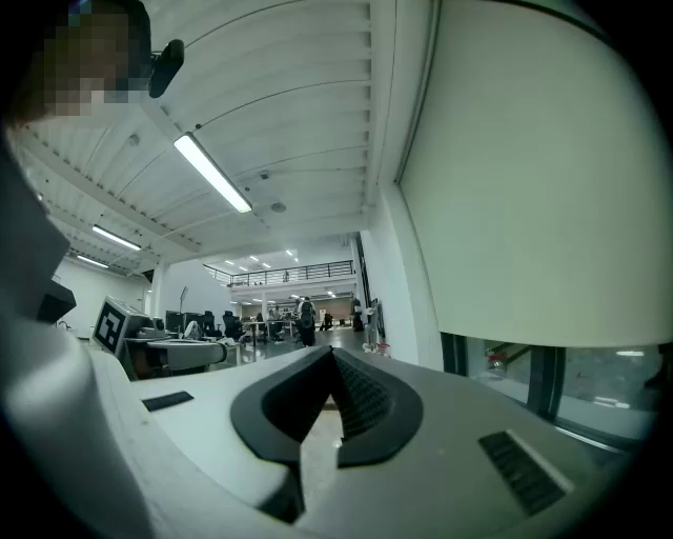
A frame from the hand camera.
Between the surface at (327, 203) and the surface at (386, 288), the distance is 1.5 m.
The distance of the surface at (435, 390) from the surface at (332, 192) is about 2.3 m.
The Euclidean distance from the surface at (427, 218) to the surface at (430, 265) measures 0.4 m.
